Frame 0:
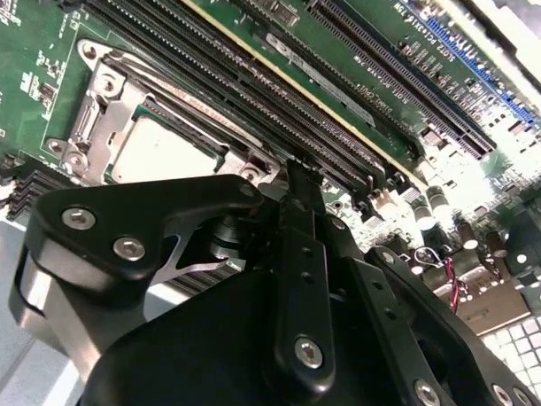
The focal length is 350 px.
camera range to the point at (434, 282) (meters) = 0.183
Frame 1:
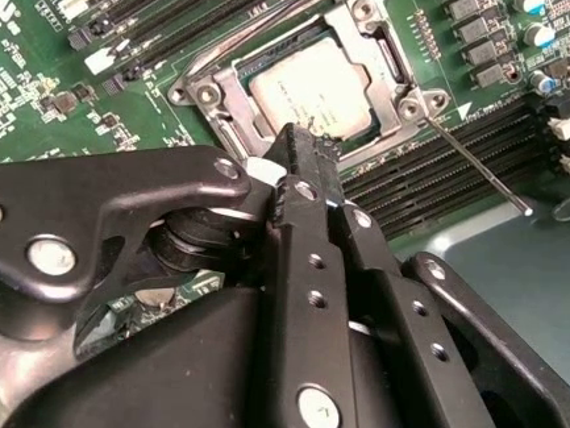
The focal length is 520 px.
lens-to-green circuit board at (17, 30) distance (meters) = 0.198
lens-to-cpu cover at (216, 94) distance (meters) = 0.208
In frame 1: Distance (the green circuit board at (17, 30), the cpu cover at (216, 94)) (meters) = 0.083
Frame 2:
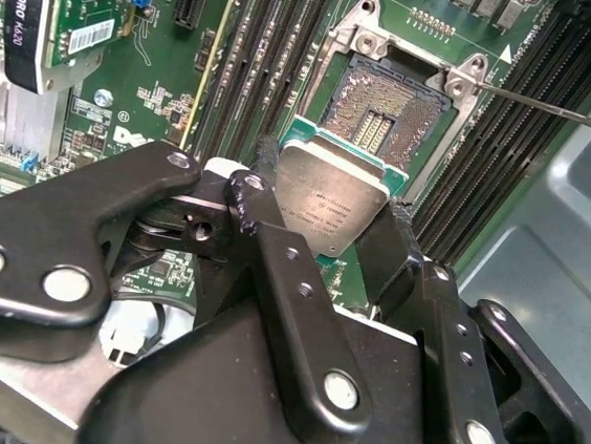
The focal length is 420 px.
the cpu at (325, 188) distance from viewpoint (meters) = 0.145
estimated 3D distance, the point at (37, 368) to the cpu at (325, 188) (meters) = 0.103
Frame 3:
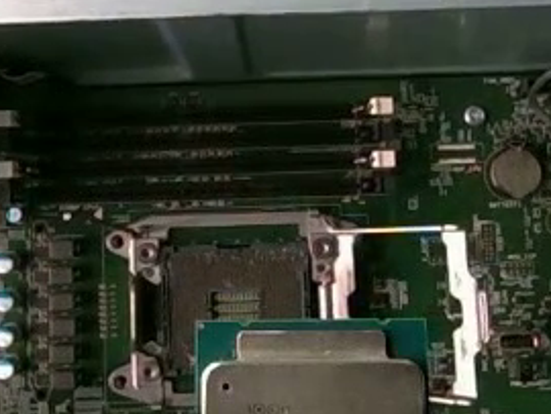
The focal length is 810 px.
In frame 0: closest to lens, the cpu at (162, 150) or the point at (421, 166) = point at (421, 166)
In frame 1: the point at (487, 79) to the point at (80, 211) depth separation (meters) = 0.129
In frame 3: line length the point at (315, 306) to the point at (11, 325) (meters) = 0.122
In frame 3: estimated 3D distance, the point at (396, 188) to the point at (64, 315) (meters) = 0.142
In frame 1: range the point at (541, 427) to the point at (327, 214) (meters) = 0.062
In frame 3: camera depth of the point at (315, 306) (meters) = 0.326
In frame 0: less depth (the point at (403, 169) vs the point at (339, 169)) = point at (403, 169)
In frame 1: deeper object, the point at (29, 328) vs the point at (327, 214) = point at (327, 214)
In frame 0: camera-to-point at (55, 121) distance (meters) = 0.161
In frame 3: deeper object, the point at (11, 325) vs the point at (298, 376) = point at (11, 325)
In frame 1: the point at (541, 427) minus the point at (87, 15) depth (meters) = -0.100
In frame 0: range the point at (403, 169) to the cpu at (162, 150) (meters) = 0.102
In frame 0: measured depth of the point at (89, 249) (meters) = 0.068
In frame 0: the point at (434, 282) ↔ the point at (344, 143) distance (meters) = 0.093
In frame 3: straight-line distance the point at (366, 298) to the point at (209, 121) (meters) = 0.095
